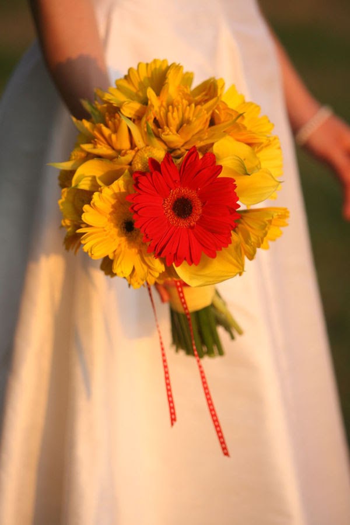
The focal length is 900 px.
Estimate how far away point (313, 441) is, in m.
1.06
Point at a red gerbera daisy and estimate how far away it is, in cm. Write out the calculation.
Pixel: (184, 208)
Endpoints: (168, 153), (198, 263)
Size in the image = sqrt((198 - 168)**2 + (263 - 153)**2) = 114 px
Real size ~ 9.3 cm
Depth = focal length * real size / size in the image = 900 * 9.3 / 114 = 73.4 cm
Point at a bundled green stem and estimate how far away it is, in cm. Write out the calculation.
Pixel: (203, 328)
Endpoints: (172, 340), (233, 317)
Size in the image = sqrt((233 - 172)**2 + (340 - 317)**2) = 65 px
Real size ~ 6.4 cm
Depth = focal length * real size / size in the image = 900 * 6.4 / 65 = 88.6 cm
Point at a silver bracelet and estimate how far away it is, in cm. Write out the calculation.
Pixel: (312, 124)
Endpoints: (296, 143), (329, 106)
Size in the image = sqrt((329 - 296)**2 + (143 - 106)**2) = 50 px
Real size ~ 6.4 cm
Depth = focal length * real size / size in the image = 900 * 6.4 / 50 = 115.2 cm
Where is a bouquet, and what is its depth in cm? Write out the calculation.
Pixel: (172, 196)
Endpoints: (152, 62), (225, 453)
Size in the image = sqrt((225 - 152)**2 + (453 - 62)**2) = 398 px
Real size ~ 33.6 cm
Depth = focal length * real size / size in the image = 900 * 33.6 / 398 = 76.0 cm
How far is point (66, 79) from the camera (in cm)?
84.6
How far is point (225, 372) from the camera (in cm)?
94.8
